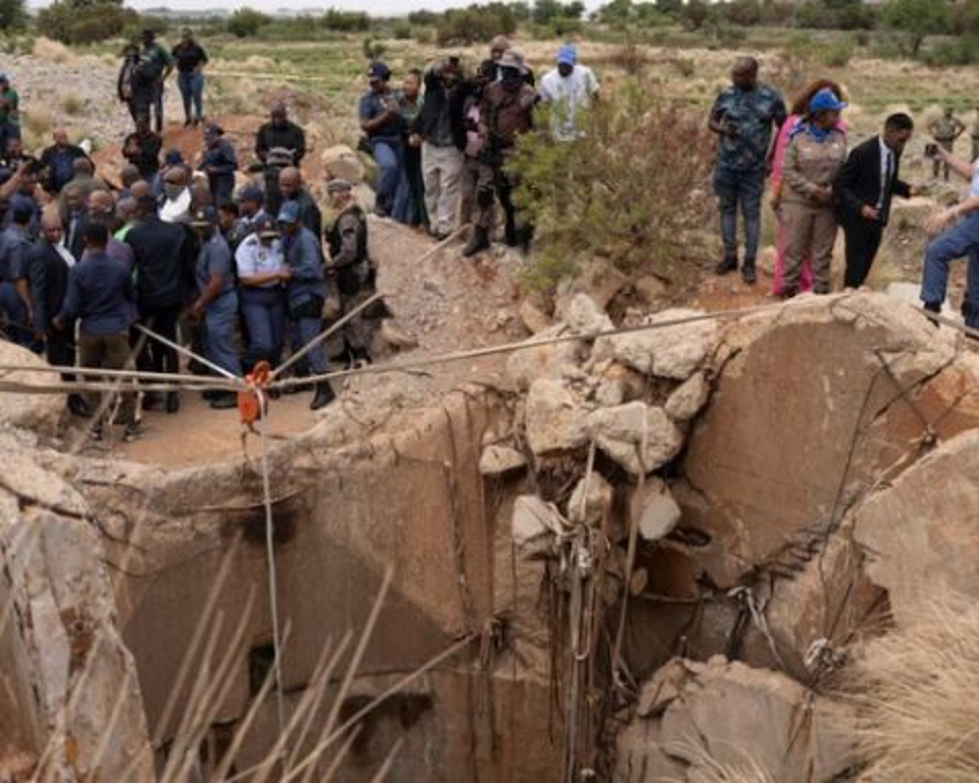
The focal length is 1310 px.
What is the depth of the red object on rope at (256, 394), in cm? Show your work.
Edge pixels: (260, 360), (250, 428)
Physical span ≈ 35.0 cm
Span in the image = √((260 − 250)² + (428 − 360)²) = 69 px
Distance from the camera = focal length × physical span / span in the image = 1310 × 35.0 / 69 = 664.5 cm
